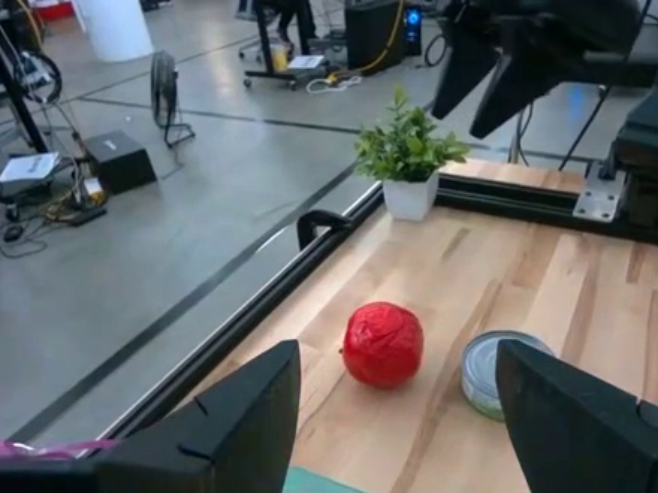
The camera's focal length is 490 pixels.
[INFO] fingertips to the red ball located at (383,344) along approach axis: 28.4 cm
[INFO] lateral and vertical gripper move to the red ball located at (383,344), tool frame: 1.2 cm right, 14.9 cm down
